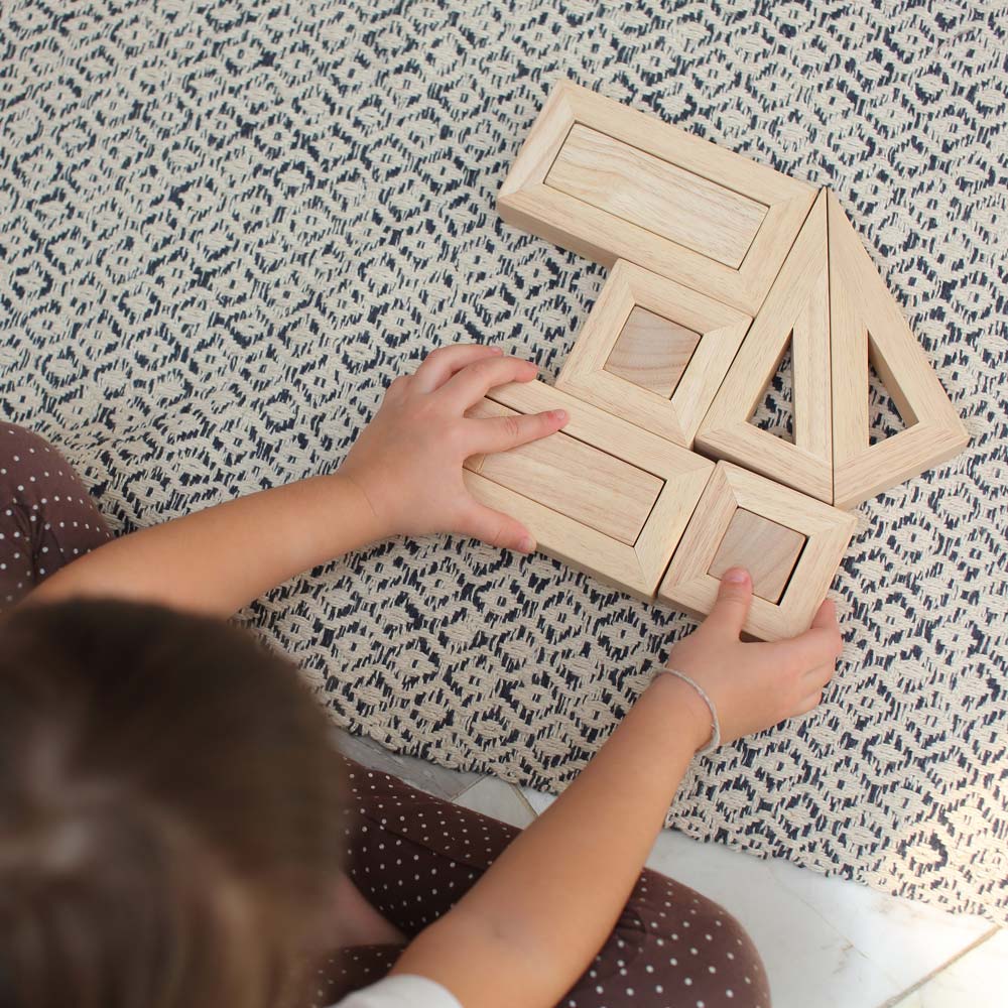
Q: What's the real length of the triangle wooden block at (x=894, y=365), longest dimension in centimetres? No need to be exact.
A: 16 cm
Q: the depth at the triangle wooden block at (x=894, y=365) in centimetres? No need to be exact.
A: 80 cm
Q: What's your best estimate of how long the silver bracelet at (x=709, y=704) is in centimetres? No need to be exact.
A: 4 cm
